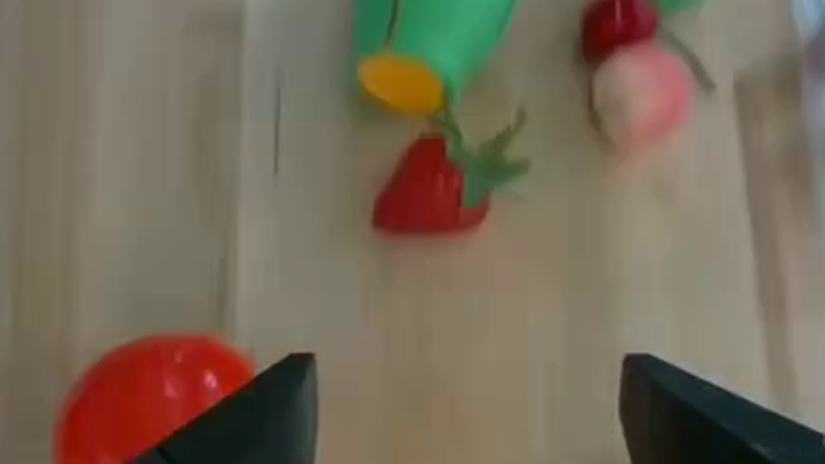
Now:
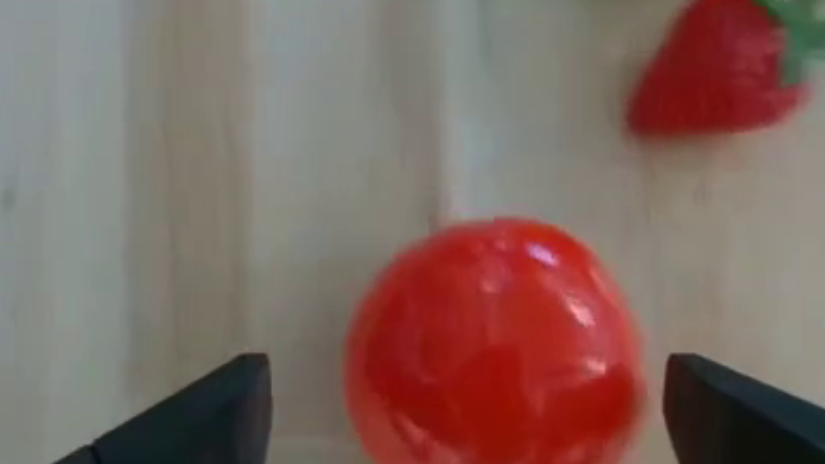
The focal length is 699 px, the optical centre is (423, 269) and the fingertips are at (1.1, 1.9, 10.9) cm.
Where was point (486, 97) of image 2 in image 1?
[269, 198]
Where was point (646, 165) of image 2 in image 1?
[385, 253]
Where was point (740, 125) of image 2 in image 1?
[446, 230]
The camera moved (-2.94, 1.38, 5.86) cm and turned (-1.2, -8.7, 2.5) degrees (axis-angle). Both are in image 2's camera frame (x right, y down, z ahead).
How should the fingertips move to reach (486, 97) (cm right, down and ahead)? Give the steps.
Match in image 1: (269, 198)
Lens distortion: small
With the camera's turn undone = (269, 198) rotated by (1.2, 8.7, -2.5) degrees = (374, 189)
Shift in x = 374 - 486 = -112 px
Pixels from centre = 374 - 423 = -49 px
Depth = (focal length * move right - pixels from centre * move ahead) / shift = (699 * (-2.94) - (-49) * 5.86) / (-112) = (-2055.06 - (-287.14)) / (-112) = -1767.92 / (-112) = 15.8 cm
Right of the camera = (x - centre x) * depth / focal length = (486 - 423) * 15.8 / 699 = 1.4 cm
Down from the camera = (y - centre y) * depth / focal length = (97 - 269) * 15.8 / 699 = -3.9 cm
From the fingertips = (right, down, depth) - fingertips = (1.4, -3.9, 15.8) - (1.1, 1.9, 10.9) = (0.3, -5.8, 4.9) cm
Between the fingers? no
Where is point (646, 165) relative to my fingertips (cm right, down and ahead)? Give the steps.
Match in image 1: (385, 253)
Lens distortion: small
With the camera's turn undone = (385, 253) rotated by (1.2, 8.7, -2.5) degrees = (490, 238)
Shift in x = 490 - 646 = -156 px
Pixels from centre = 490 - 423 = 67 px
Depth = (focal length * move right - pixels from centre * move ahead) / shift = (699 * (-2.94) - 67 * 5.86) / (-156) = (-2055.06 - 392.62) / (-156) = -2447.68 / (-156) = 15.7 cm
Right of the camera = (x - centre x) * depth / focal length = (646 - 423) * 15.7 / 699 = 5.0 cm
Down from the camera = (y - centre y) * depth / focal length = (165 - 269) * 15.7 / 699 = -2.3 cm
From the fingertips = (right, down, depth) - fingertips = (5.0, -2.3, 15.7) - (1.1, 1.9, 10.9) = (3.9, -4.2, 4.8) cm
Between the fingers? no
